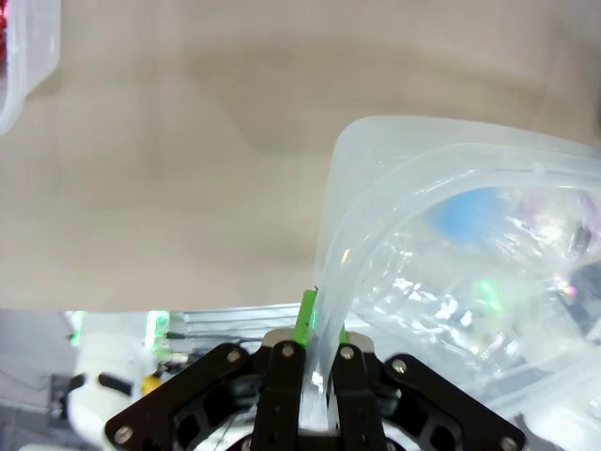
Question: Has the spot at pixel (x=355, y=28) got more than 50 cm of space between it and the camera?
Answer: No

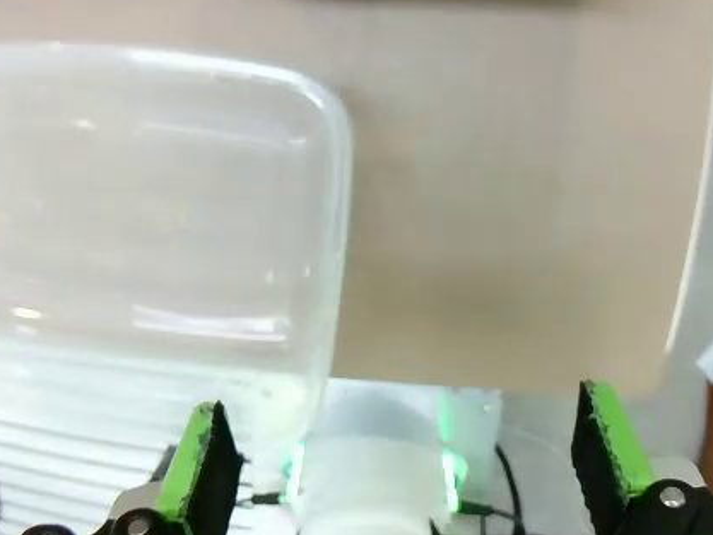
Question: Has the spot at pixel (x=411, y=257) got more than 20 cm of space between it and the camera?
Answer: Yes

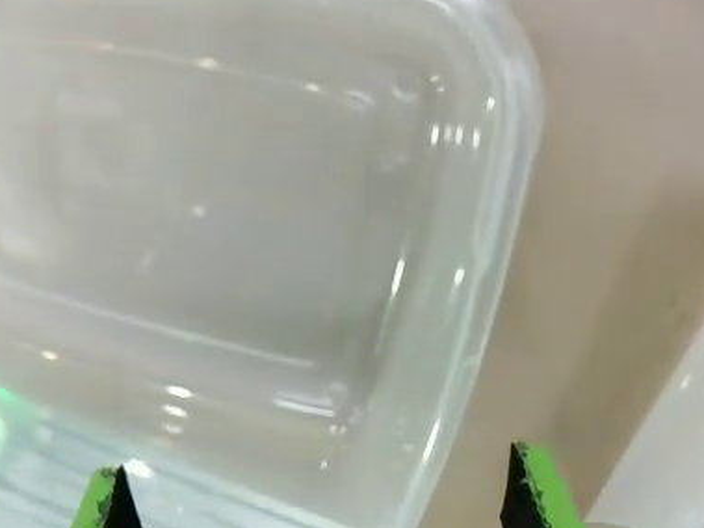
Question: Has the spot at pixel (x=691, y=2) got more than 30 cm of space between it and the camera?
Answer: No

